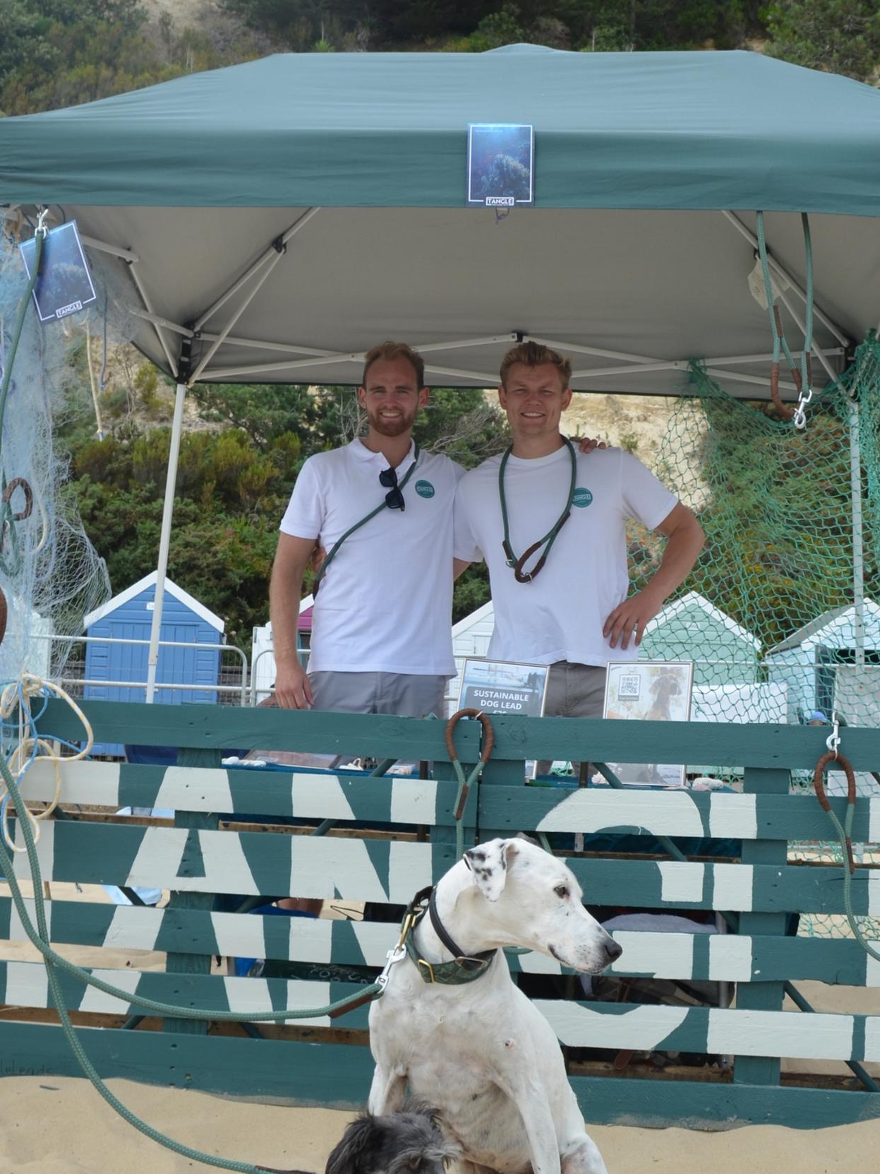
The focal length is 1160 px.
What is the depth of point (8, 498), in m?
3.779
